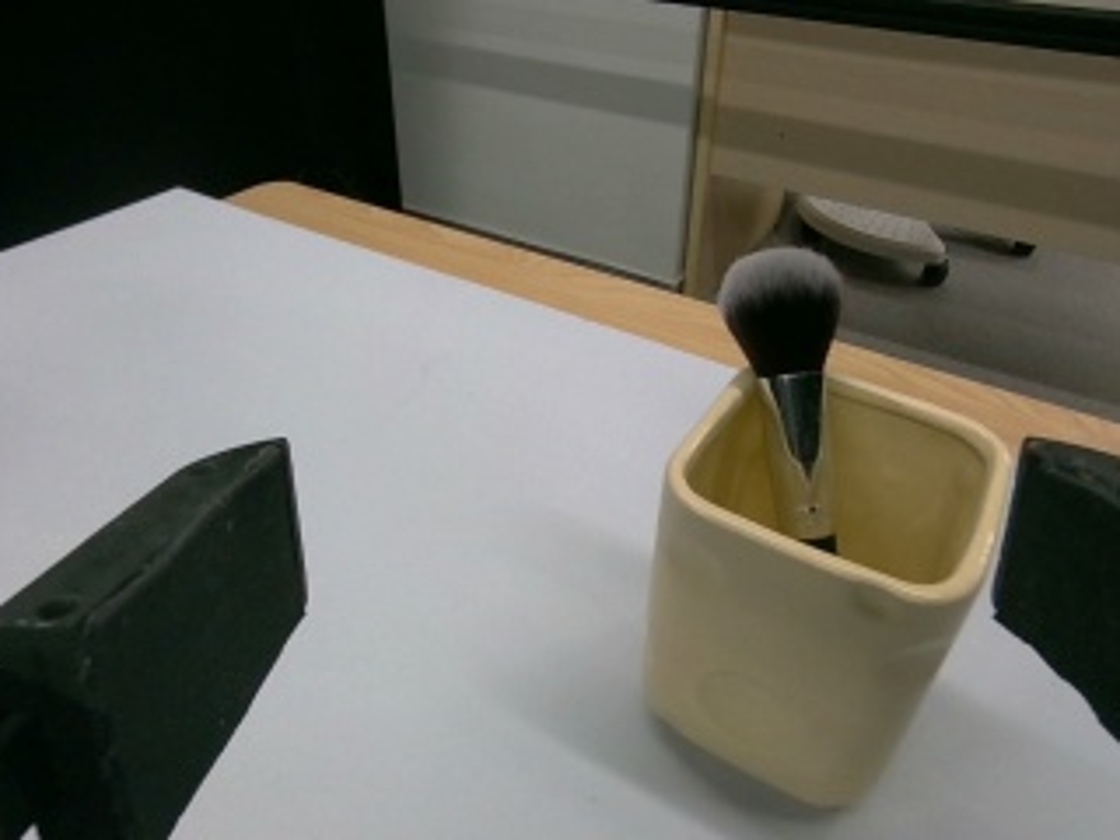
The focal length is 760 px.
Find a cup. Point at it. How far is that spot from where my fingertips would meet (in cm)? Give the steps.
Where the fingertips would meet: pixel (643, 464), depth ~ 11.2 cm
Cup: pixel (813, 659), depth ~ 19.1 cm
Forward = object depth - fingertip depth = 19.1 - 11.2 = 7.9 cm
Right of the fingertips ~ 4.9 cm
Down from the fingertips ~ 5.4 cm
Distance = sqrt(forward**2 + right**2 + down**2) = sqrt(7.9**2 + 4.9**2 + 5.4**2) = 10.8 cm
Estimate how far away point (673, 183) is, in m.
1.515
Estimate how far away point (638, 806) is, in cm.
23.7
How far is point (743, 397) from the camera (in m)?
0.231
